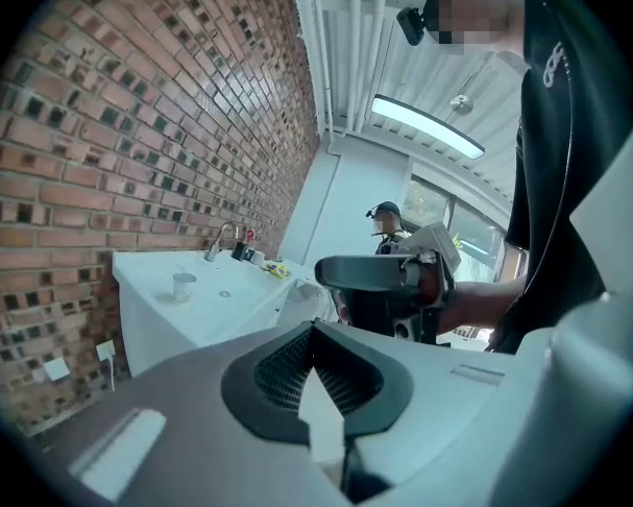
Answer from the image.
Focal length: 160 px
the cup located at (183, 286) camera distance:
15.2 inches
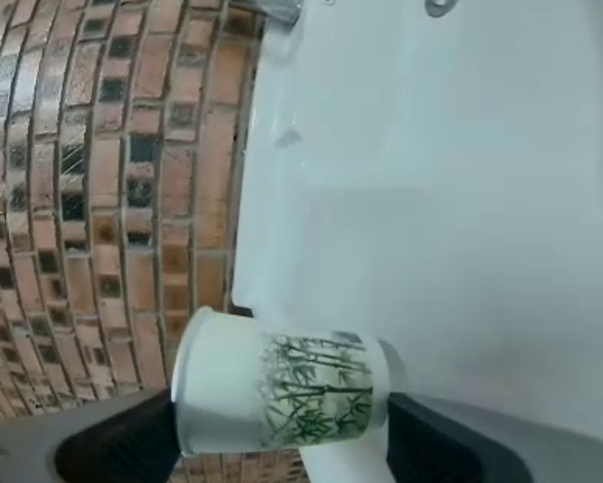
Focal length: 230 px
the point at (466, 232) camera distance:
4.0 inches
